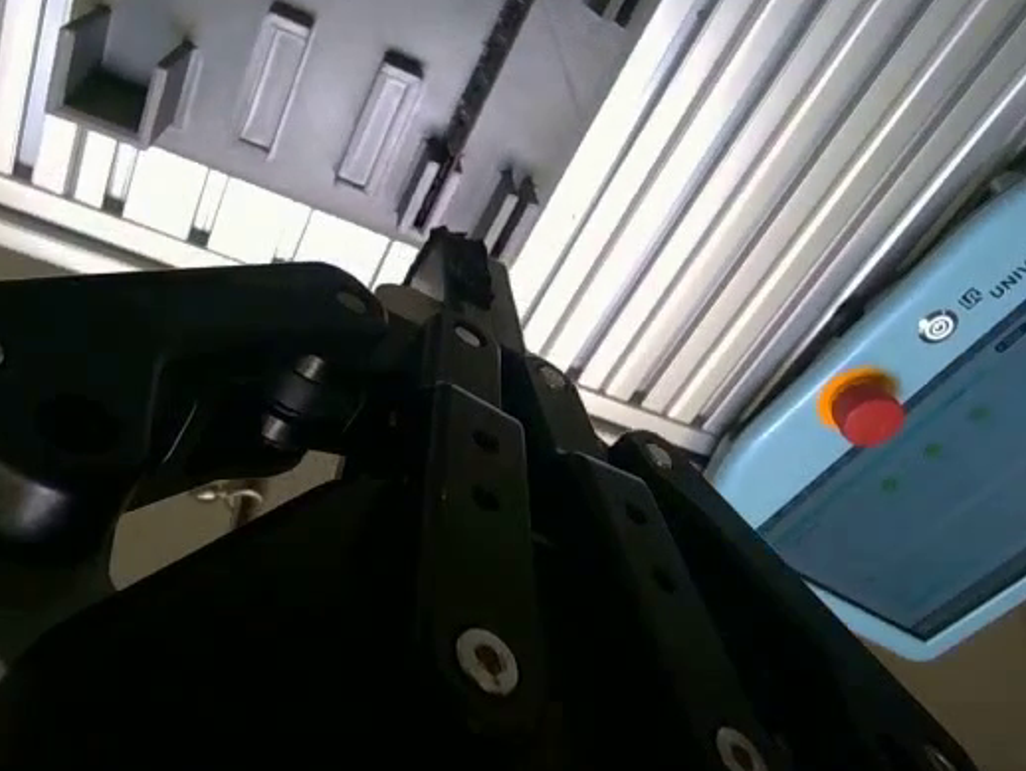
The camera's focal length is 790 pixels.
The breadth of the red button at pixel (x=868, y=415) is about 2.7 centimeters.
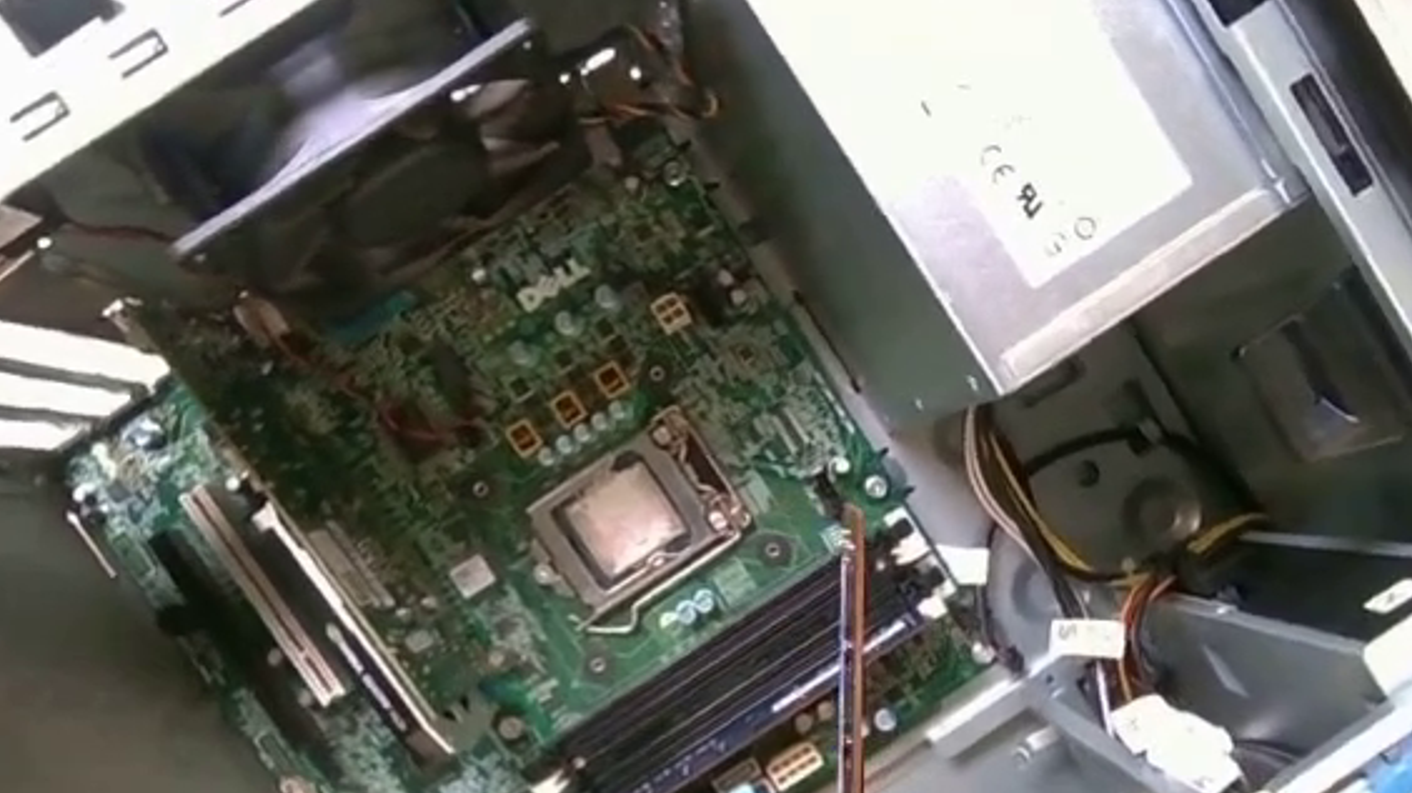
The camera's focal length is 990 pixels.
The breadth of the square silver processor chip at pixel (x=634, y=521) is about 6.8 centimeters.
